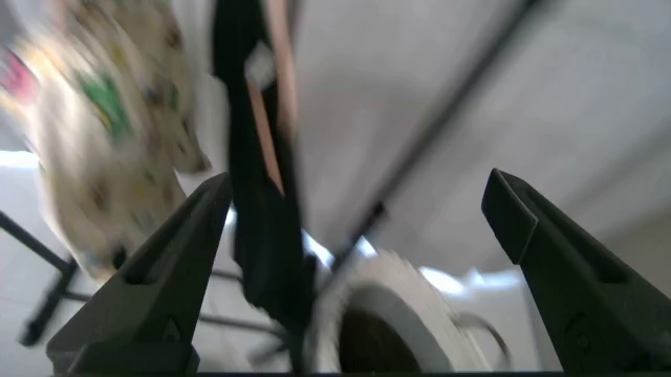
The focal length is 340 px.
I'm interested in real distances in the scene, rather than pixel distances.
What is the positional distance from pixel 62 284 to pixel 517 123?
1236 mm

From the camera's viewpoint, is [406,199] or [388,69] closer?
[388,69]

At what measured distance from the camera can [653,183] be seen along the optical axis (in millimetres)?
755

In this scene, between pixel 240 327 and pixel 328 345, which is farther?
pixel 240 327

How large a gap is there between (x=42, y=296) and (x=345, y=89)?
40.06 inches

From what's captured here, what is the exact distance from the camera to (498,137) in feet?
2.25

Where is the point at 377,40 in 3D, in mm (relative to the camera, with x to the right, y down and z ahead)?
(73, -248, 570)

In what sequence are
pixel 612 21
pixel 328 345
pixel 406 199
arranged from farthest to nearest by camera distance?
pixel 406 199 → pixel 328 345 → pixel 612 21

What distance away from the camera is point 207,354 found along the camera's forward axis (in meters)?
0.98

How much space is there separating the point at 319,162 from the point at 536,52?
48.5cm

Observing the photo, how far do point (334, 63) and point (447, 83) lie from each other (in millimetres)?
206

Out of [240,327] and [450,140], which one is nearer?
[450,140]

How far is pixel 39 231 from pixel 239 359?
2.378 ft

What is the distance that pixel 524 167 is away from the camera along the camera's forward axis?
0.74 metres

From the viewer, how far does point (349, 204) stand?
3.054 ft

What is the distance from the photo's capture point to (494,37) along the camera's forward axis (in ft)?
1.76

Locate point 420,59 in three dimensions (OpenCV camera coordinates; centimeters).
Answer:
(14.9, -22.2, 58.4)

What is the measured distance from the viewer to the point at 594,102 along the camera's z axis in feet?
1.97

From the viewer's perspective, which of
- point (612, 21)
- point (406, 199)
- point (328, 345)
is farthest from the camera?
point (406, 199)

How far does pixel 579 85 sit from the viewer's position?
1.901ft

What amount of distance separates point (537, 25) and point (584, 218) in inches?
23.32

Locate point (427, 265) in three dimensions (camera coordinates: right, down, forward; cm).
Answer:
(32.1, 27.1, 117.4)

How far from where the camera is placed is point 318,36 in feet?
1.91
